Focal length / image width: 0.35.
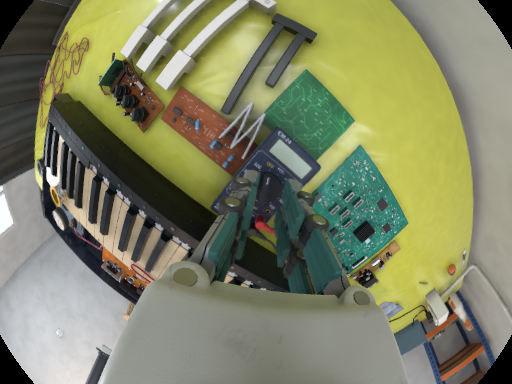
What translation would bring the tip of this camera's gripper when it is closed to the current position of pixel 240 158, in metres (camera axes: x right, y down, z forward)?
(-0.028, -0.054, 0.057)

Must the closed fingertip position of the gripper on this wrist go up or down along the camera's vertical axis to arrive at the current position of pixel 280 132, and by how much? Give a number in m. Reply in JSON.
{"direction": "up", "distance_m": 0.073}

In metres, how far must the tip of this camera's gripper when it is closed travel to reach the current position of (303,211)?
0.042

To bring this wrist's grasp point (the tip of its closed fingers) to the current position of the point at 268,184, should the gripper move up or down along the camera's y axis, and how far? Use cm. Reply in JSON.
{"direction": "up", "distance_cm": 2.2}

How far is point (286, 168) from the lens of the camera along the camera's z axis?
0.595 ft

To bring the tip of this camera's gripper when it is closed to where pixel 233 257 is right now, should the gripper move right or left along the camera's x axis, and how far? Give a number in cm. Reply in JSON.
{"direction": "left", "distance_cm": 2.4}

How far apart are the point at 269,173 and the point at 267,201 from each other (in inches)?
1.27

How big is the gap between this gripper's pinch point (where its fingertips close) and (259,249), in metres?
0.123

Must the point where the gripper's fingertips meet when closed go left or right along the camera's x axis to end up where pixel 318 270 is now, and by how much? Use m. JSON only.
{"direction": "right", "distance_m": 0.020}

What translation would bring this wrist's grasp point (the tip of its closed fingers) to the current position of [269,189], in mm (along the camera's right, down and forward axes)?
(5, -17, 40)

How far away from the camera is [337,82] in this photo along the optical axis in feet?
0.533

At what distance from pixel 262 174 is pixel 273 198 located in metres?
0.030

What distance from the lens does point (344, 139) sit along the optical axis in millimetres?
190

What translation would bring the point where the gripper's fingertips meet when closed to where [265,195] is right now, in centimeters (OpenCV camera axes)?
(0.0, -1.1, 3.4)

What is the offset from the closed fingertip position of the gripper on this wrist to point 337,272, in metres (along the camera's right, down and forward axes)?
(0.024, 0.019, -0.086)

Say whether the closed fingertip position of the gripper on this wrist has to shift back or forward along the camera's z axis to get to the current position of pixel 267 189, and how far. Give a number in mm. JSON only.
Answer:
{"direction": "forward", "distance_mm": 31}

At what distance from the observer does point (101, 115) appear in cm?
18.7

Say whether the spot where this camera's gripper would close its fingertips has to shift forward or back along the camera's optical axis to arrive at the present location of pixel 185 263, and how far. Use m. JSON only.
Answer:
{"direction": "back", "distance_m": 0.096}

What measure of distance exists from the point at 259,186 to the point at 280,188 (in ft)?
0.074

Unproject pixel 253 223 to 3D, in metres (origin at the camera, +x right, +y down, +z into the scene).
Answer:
(-0.003, 0.037, 0.208)
